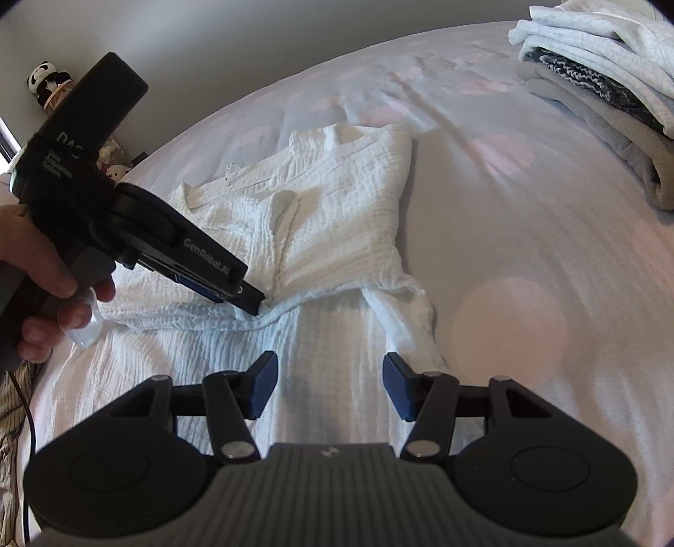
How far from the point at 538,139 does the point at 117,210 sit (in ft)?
1.07

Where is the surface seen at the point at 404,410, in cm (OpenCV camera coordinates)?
(2.4, 4.2, 9.7)

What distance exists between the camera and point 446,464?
0.05m

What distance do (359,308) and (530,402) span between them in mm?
131

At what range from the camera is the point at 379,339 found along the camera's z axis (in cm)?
17.6

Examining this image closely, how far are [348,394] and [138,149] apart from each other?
220.0 centimetres

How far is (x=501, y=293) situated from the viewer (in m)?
0.16

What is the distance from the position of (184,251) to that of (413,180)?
195 mm

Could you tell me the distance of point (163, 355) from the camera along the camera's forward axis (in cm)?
23.5

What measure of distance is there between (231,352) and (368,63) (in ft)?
2.27

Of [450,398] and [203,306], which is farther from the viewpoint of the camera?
[203,306]

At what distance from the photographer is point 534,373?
0.421ft

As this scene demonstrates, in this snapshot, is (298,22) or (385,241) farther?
(298,22)

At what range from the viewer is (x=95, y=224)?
4.46 inches

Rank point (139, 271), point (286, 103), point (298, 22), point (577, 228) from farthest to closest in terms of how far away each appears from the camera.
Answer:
1. point (298, 22)
2. point (286, 103)
3. point (139, 271)
4. point (577, 228)

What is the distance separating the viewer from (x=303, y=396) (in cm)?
16.3

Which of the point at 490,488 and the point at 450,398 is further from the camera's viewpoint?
the point at 450,398

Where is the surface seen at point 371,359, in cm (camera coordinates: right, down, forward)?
(2.2, 4.2, 17.0)

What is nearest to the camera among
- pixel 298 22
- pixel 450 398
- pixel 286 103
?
pixel 450 398

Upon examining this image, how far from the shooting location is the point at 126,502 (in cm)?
3.6

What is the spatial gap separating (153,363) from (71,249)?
0.475 feet

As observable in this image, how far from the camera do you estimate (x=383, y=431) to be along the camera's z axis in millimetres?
143

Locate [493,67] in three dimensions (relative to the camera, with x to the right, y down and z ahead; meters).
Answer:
(0.260, -0.346, 0.369)
